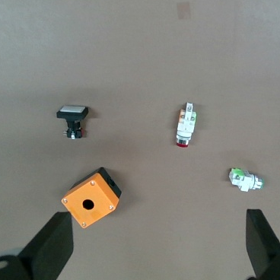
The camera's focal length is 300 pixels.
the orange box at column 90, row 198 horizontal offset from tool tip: 0.15 m left
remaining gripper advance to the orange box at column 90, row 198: 0.36 m
